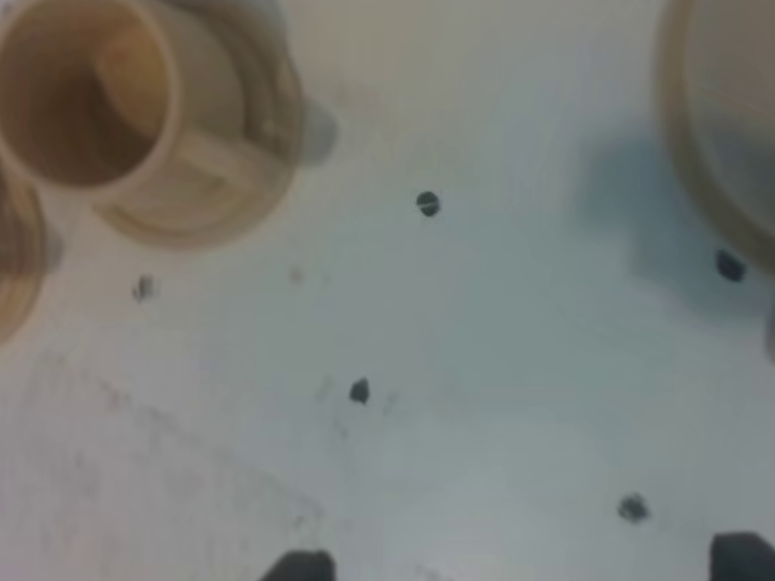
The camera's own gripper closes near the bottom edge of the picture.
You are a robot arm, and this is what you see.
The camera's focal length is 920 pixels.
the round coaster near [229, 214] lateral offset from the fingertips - 68 millimetres left
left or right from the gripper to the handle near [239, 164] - Left
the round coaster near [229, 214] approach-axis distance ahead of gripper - 153 millimetres
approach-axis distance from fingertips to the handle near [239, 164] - 140 millimetres
